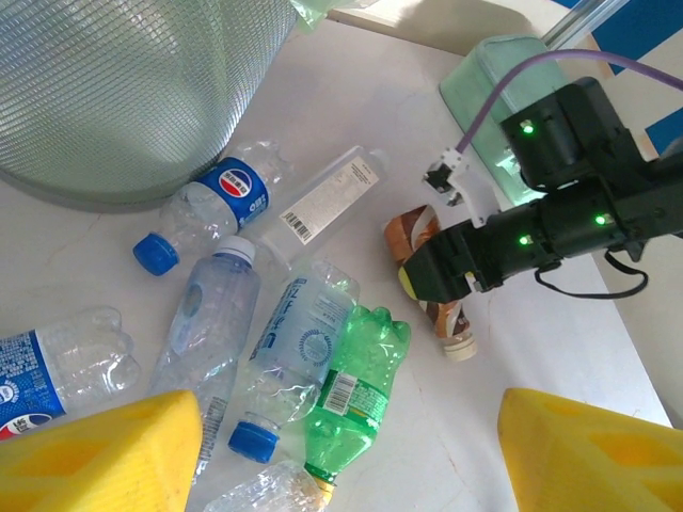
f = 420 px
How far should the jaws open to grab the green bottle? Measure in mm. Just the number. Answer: 52
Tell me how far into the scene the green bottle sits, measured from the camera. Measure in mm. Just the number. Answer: 316
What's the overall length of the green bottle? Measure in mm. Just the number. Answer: 144
